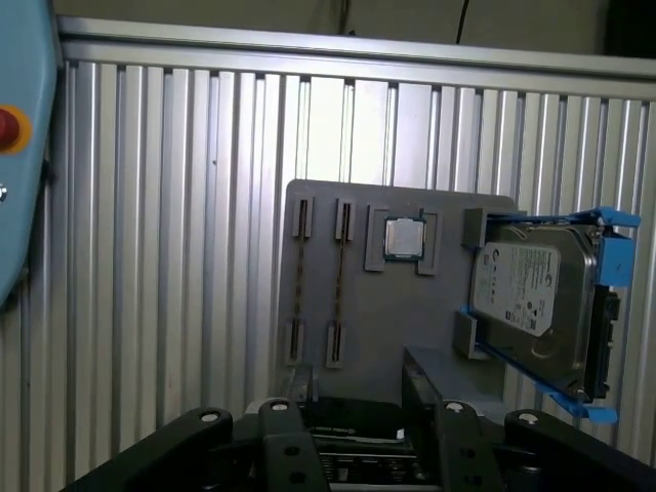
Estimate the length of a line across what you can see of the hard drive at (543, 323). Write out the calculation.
Physical span ≈ 10.1 cm
Opposite edges: (541, 382), (548, 224)
Apparent span = sqrt((548 - 541)^2 + (382 - 224)^2) = 158 px
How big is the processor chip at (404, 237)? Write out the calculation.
Physical span ≈ 3.6 cm
Opposite edges: (404, 217), (404, 259)
Apparent span = 259 - 217 = 42 px
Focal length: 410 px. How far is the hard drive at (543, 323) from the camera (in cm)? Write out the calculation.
Depth = focal length * physical span / apparent span = 410 * 10.1 / 158 = 26.2 cm
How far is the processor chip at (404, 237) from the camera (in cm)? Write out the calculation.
Depth = focal length * physical span / apparent span = 410 * 3.6 / 42 = 35.1 cm
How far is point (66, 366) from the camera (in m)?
0.360
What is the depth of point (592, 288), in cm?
22.1
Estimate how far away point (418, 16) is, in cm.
37.9
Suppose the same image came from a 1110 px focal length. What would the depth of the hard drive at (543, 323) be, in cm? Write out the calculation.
Depth = focal length * physical span / apparent span = 1110 * 10.1 / 158 = 71.0 cm
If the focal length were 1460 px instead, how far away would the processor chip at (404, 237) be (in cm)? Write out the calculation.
Depth = focal length * physical span / apparent span = 1460 * 3.6 / 42 = 125.1 cm
